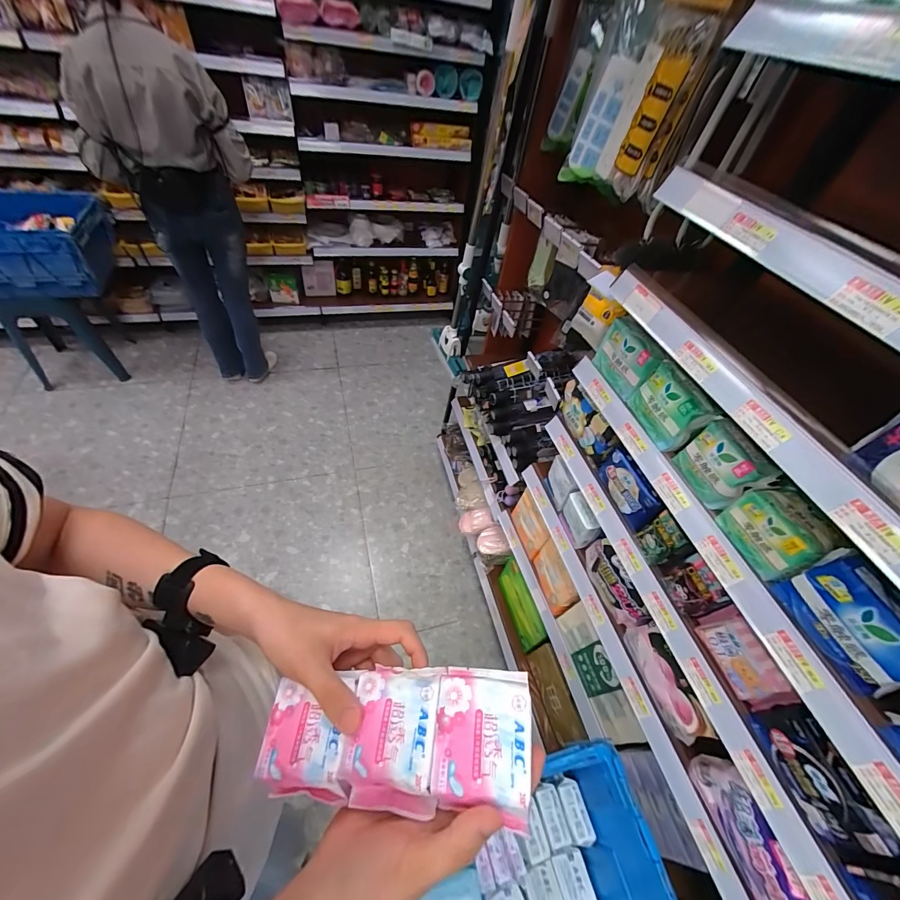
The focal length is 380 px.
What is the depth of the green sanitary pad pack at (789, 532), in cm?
49.9
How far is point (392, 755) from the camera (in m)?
0.27
